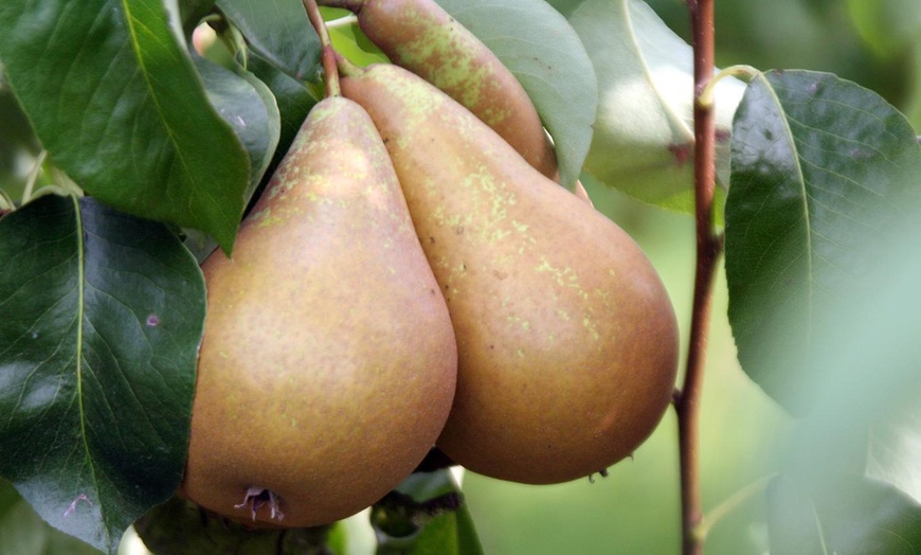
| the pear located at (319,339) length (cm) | 10.3 |
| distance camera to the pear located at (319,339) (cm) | 39.3 |
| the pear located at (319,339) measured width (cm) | 6.1 |
